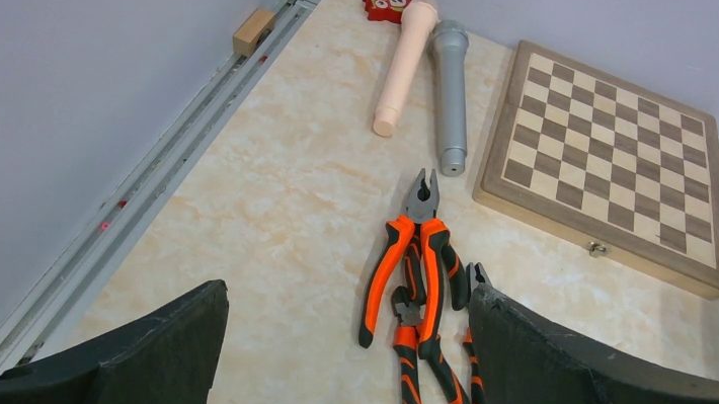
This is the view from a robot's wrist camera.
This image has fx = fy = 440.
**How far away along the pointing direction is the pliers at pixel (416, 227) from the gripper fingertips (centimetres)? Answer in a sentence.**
The forward offset of the pliers at pixel (416, 227) from the gripper's fingertips along the gripper's pointing direction is 20.2 centimetres.

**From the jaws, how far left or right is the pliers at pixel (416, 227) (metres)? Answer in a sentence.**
The left/right displacement of the pliers at pixel (416, 227) relative to the tool tip is 0.070 metres to the right.

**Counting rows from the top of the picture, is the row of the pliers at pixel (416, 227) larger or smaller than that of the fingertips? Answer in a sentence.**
The row number is smaller for the pliers at pixel (416, 227).

